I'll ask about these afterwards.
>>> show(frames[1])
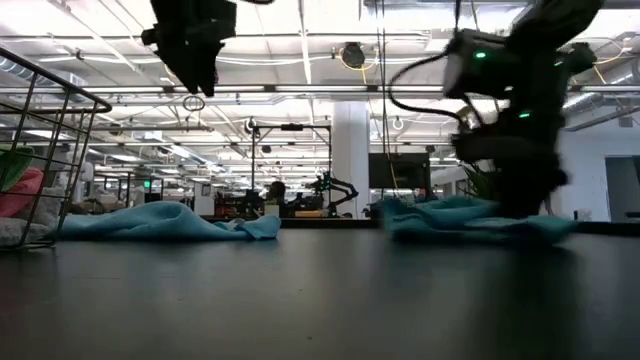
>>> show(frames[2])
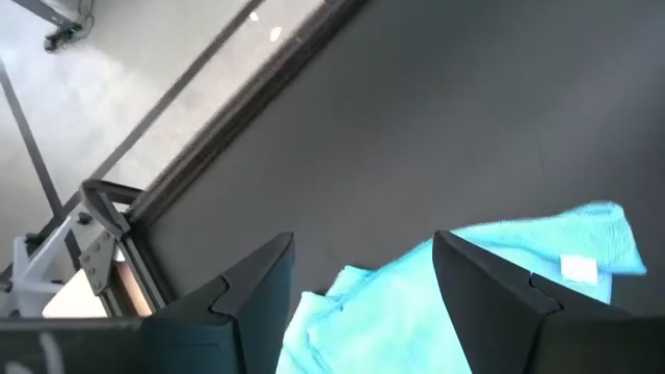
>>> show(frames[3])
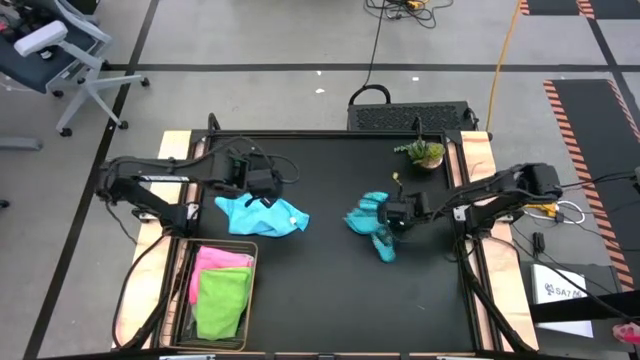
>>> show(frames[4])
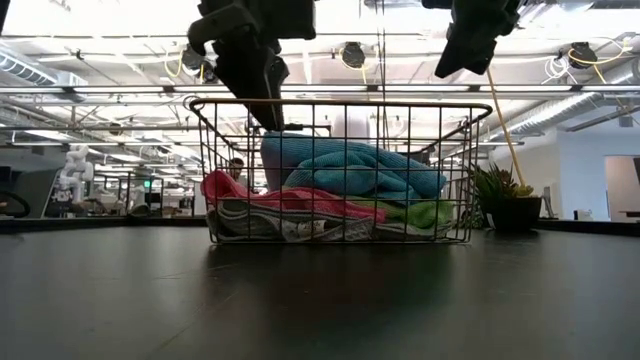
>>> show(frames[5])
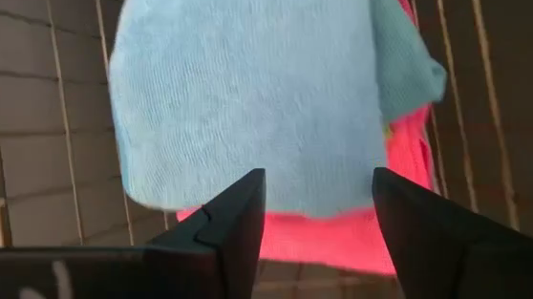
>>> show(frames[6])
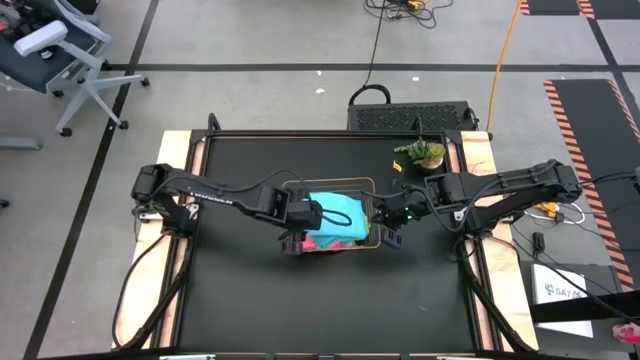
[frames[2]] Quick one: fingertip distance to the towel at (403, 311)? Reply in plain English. The distance separating the towel at (403, 311) from the fingertips is 190 millimetres.
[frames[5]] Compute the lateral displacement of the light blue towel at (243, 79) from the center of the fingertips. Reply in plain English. To line the gripper up with the light blue towel at (243, 79), it needs to move 33 millimetres left.
